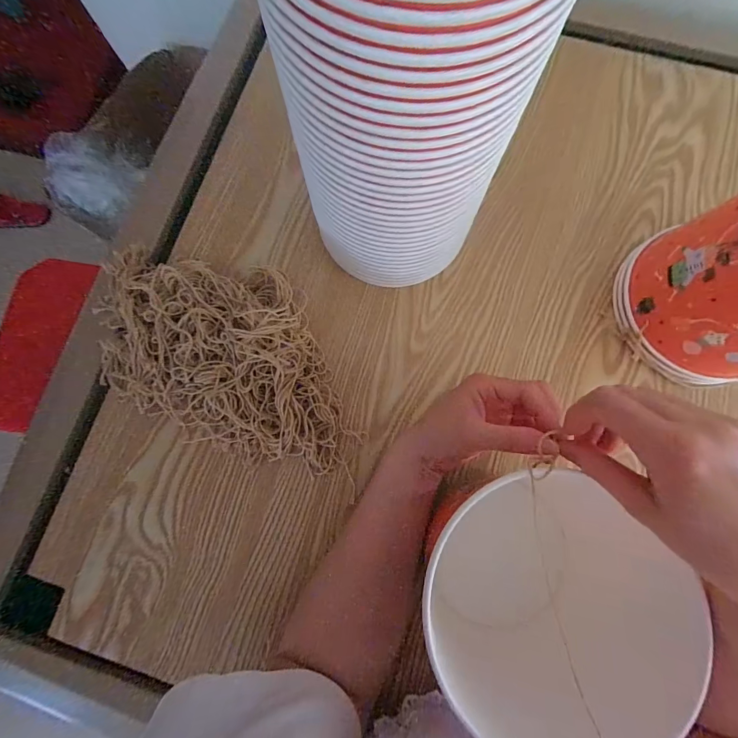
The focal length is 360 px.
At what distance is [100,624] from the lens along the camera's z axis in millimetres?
331

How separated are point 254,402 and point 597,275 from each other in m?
0.376

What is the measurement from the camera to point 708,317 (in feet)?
0.953

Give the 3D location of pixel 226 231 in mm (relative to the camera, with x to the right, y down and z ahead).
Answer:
(-154, -149, 390)

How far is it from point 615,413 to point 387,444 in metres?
0.207

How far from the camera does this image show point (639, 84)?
0.429m

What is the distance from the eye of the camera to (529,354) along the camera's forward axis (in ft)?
1.222

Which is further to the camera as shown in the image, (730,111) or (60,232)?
(730,111)

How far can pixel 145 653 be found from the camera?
0.325 meters

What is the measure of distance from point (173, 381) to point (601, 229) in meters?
0.471

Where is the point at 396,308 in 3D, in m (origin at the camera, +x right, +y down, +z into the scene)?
(0.030, -0.064, 0.382)

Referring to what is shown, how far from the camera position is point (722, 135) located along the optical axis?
41.3cm

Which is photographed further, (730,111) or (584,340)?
(730,111)

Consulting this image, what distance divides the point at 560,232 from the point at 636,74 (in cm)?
23.5

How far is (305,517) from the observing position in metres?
0.349

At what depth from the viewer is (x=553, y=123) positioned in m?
0.429

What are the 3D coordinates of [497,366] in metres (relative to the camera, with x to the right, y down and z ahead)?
(0.132, -0.003, 0.370)

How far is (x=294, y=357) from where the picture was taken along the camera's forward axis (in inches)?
13.00

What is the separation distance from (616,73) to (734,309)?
35.4 cm

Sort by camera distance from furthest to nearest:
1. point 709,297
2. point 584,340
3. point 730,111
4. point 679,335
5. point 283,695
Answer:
point 730,111, point 584,340, point 679,335, point 709,297, point 283,695

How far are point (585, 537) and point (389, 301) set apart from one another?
0.959ft

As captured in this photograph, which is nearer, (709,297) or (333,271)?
(709,297)

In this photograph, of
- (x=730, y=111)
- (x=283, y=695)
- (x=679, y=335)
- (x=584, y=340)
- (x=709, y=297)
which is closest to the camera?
(x=283, y=695)
